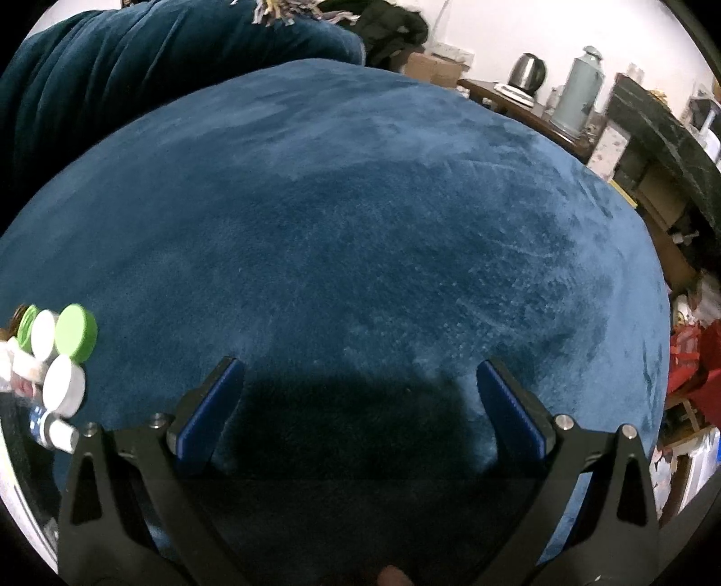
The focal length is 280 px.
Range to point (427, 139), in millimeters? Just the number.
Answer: 204
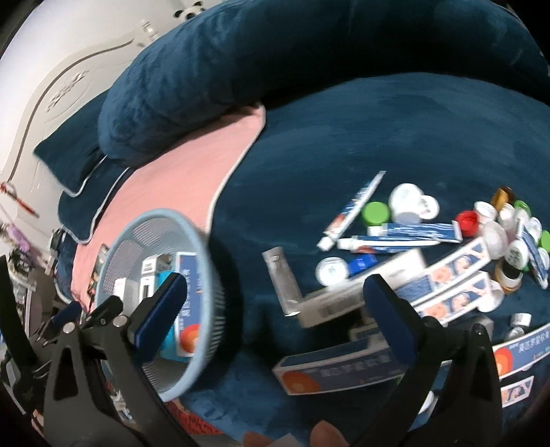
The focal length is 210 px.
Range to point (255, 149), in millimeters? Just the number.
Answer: 377
